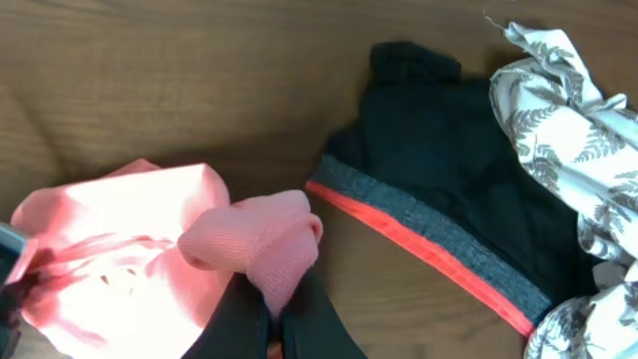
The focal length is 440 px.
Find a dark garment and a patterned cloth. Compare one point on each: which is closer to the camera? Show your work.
Dark garment: pixel (419, 163), depth ≈ 50.7 cm
Patterned cloth: pixel (612, 163), depth ≈ 41.6 cm
Depths: 41.6 < 50.7
Closer: patterned cloth
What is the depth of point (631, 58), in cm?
58.6
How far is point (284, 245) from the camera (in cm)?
8.5
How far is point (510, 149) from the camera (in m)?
0.524
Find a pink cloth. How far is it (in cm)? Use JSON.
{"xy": [146, 238], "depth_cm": 44.6}
